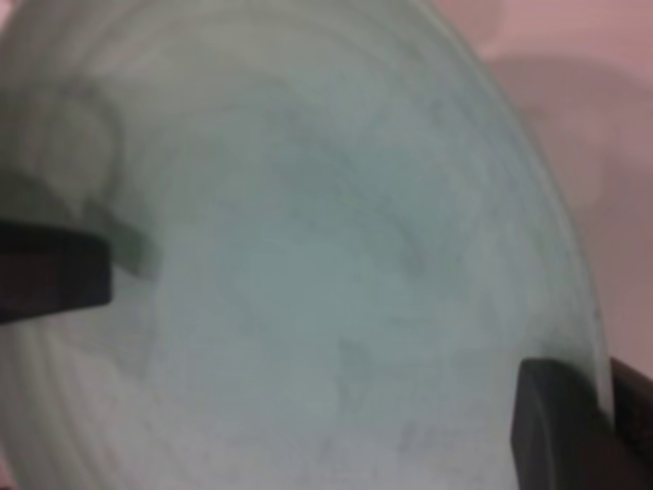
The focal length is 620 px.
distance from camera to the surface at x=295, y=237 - 17.1 cm
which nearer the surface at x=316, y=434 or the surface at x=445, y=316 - the surface at x=445, y=316
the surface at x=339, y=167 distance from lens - 16.0 cm
